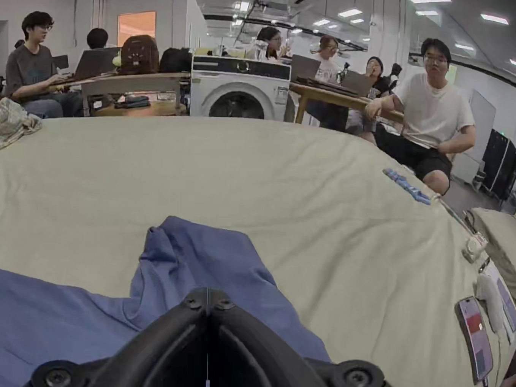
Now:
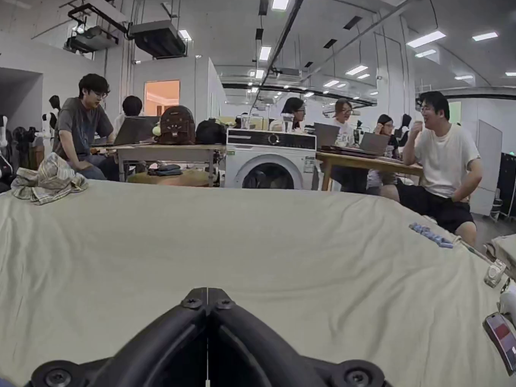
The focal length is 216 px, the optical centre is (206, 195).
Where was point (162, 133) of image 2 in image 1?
[123, 63]
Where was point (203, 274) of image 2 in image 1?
[122, 206]
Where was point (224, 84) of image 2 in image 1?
[205, 16]
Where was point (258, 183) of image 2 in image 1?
[229, 113]
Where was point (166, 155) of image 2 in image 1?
[129, 85]
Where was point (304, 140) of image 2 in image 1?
[277, 69]
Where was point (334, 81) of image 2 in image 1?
[325, 20]
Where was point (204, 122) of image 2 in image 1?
[170, 50]
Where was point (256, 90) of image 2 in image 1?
[240, 23]
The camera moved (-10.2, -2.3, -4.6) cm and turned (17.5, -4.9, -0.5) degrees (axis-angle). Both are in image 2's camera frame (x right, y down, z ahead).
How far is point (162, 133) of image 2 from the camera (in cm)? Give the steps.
Same point in image 1: (123, 63)
Lens distortion: too large to triangulate
Estimated depth ~ 133.2 cm
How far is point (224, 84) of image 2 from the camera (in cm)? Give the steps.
Same point in image 1: (205, 16)
Lens distortion: too large to triangulate
Estimated depth ~ 699.4 cm
